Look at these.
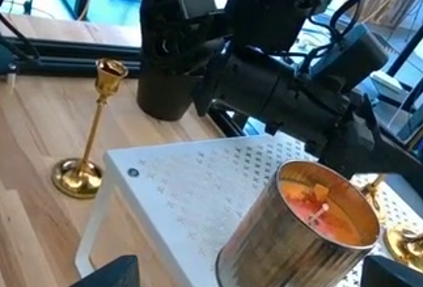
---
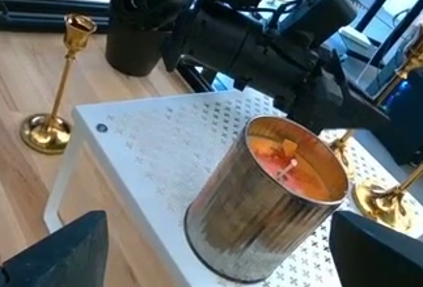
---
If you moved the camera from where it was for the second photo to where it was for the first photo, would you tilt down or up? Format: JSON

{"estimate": "up"}

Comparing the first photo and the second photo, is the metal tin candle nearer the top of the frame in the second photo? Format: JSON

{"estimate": "yes"}

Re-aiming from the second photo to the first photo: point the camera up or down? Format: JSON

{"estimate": "up"}

